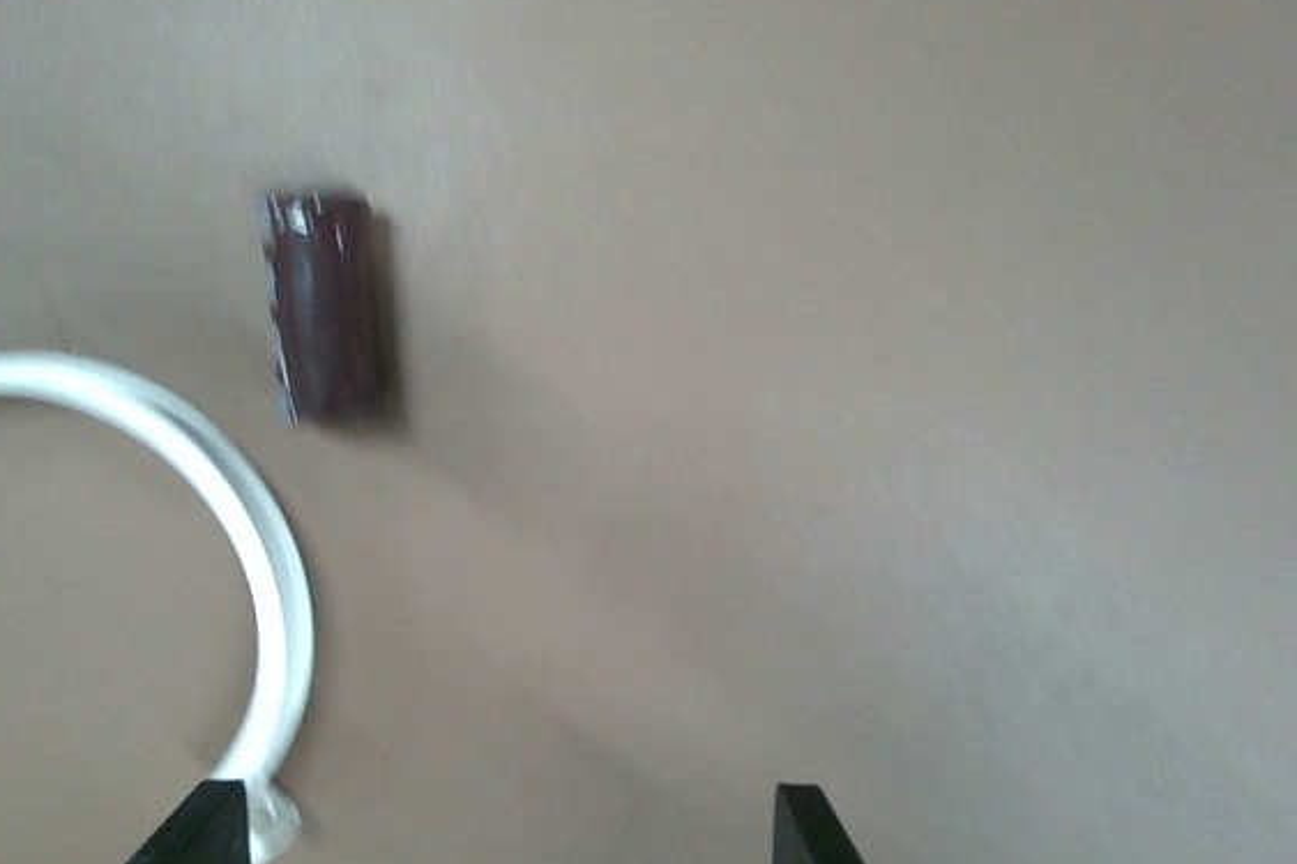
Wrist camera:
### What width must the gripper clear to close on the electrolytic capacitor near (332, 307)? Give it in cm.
2.9

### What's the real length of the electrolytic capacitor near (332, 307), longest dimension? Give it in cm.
6.2

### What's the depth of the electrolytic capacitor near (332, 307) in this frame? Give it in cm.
24.0

